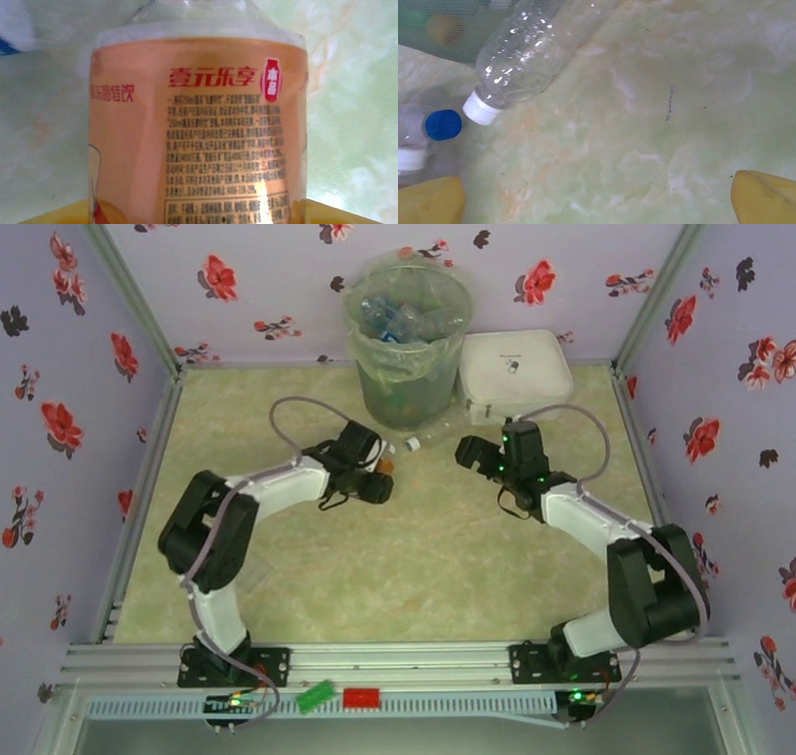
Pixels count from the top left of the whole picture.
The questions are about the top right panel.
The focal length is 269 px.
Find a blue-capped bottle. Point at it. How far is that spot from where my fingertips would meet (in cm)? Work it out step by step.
Where the fingertips would meet: pixel (597, 187), depth ≈ 9.3 cm
Blue-capped bottle: pixel (408, 131), depth ≈ 26.3 cm
Forward = object depth - fingertip depth = 26.3 - 9.3 = 17.0 cm
Right of the fingertips ≈ -18.4 cm
Down from the fingertips ≈ 1.2 cm
Distance = √(forward² + right² + down²) = √(17.0² + (-18.4)² + 1.2²) = 25.1 cm
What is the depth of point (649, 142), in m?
0.195
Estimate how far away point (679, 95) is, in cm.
19.4
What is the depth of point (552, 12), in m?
0.201
